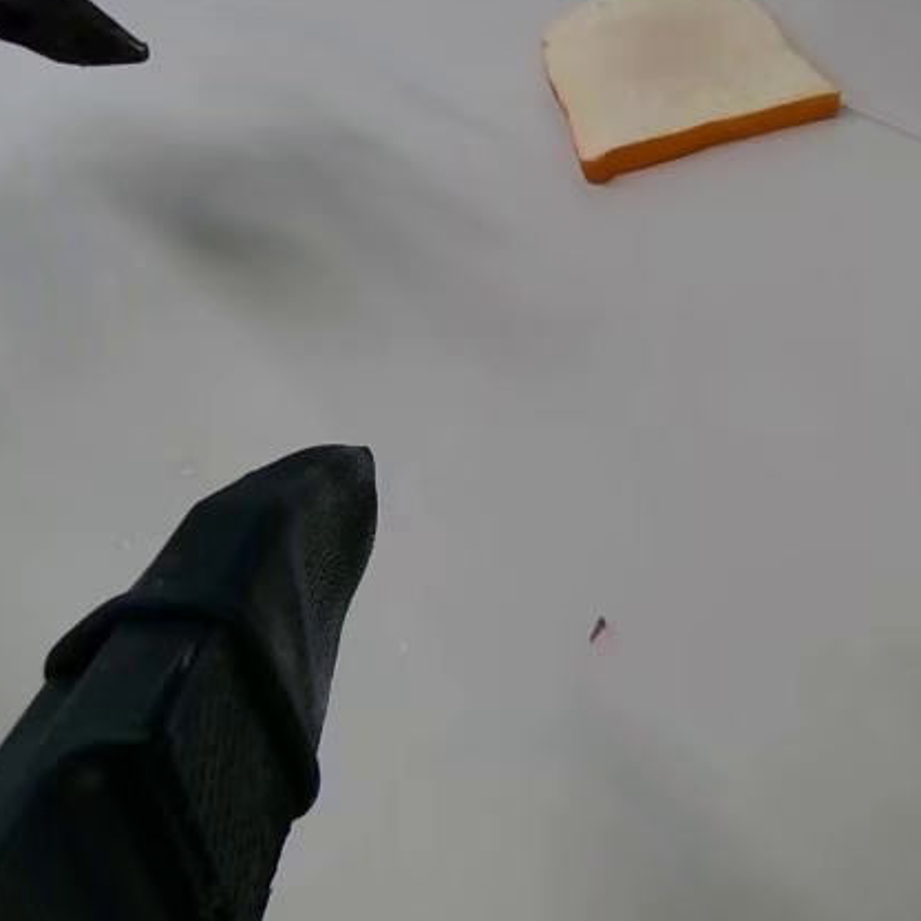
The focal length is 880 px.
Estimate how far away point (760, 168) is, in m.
0.343
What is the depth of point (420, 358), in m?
0.293
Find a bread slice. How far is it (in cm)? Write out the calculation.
Position in the image: (668, 69)
Opposite edges: (560, 101), (783, 36)
Size in the image = √((783 − 560)² + (101 − 36)²) = 232 px
True size ≈ 10.8 cm
Distance from the camera = focal length × true size / size in the image = 880 × 10.8 / 232 = 41.0 cm
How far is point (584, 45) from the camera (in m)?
0.423
